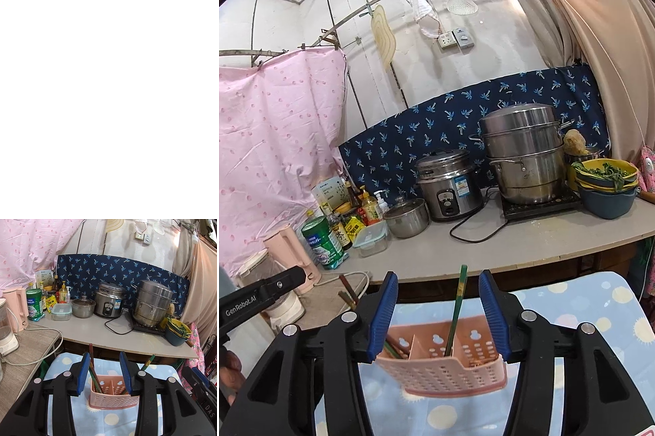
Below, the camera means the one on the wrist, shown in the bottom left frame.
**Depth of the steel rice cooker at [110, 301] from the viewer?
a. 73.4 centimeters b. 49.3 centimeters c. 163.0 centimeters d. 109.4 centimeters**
a

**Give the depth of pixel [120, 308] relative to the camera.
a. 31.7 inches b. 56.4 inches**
a

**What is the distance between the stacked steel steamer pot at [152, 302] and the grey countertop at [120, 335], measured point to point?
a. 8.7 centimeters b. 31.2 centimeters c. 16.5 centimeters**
b

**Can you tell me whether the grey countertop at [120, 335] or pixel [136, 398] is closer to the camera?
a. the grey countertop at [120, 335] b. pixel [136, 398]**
b

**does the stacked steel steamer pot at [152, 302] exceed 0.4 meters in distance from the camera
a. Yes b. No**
a

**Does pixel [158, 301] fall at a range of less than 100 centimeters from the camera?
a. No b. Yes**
b

